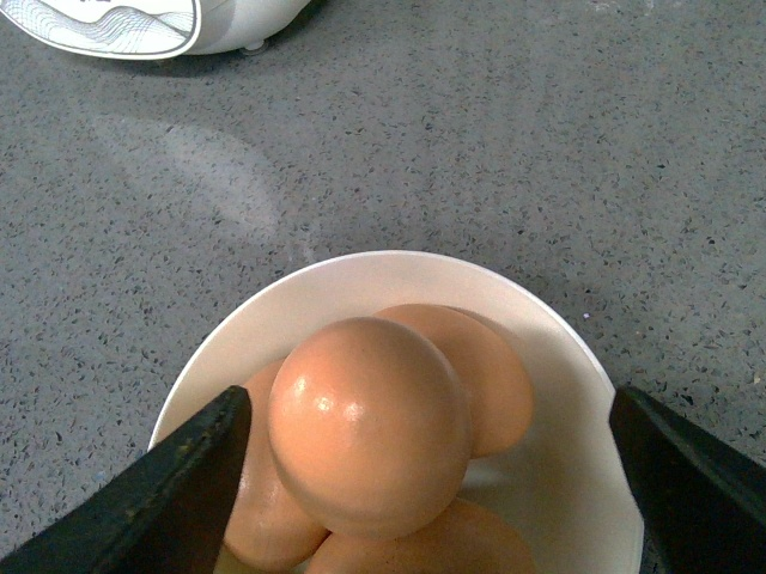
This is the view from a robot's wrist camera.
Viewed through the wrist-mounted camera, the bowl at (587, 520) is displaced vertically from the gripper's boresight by 3.1 centimetres down.
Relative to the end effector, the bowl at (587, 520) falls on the right.
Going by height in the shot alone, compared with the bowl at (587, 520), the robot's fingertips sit higher.
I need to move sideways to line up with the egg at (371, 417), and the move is 1.0 centimetres to the left.
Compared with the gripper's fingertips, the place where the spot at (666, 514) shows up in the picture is lower.
